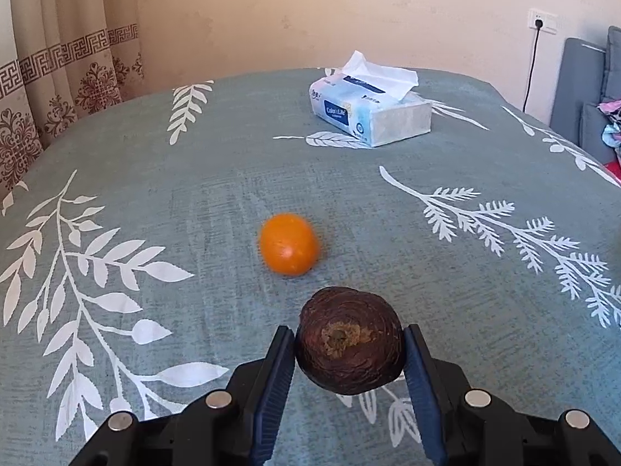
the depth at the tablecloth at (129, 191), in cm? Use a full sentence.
The tablecloth at (129, 191) is at a depth of 28.7 cm.
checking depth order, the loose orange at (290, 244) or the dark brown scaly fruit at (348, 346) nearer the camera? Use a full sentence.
Weighing the loose orange at (290, 244) against the dark brown scaly fruit at (348, 346) for camera distance, the nearer is the dark brown scaly fruit.
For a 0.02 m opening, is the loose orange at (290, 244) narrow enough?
nope
